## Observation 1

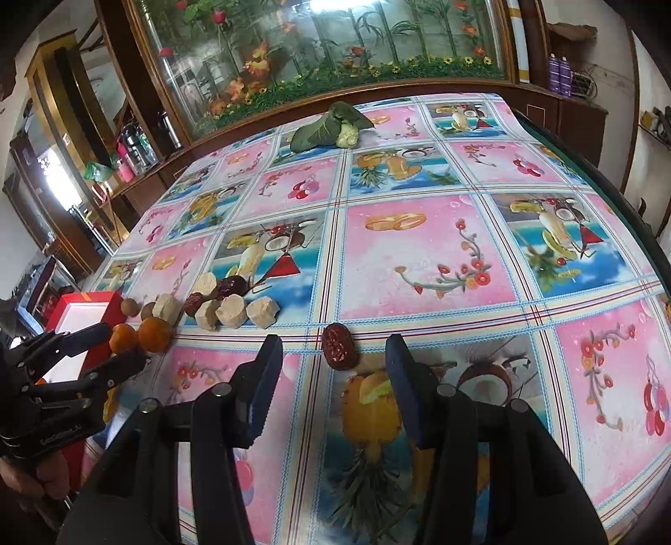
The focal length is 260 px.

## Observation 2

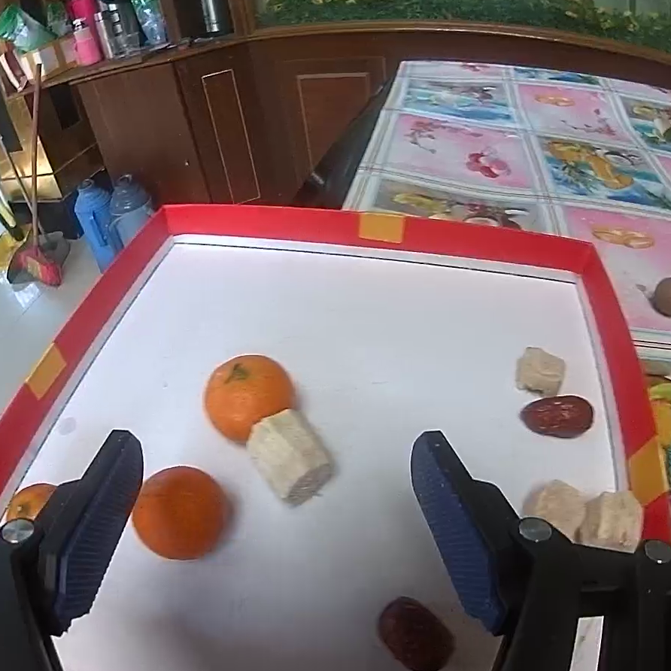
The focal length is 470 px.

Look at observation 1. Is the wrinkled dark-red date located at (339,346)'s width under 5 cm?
Yes
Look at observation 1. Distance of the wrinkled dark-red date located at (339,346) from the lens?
13.8 cm
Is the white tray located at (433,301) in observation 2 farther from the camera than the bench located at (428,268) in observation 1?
Yes
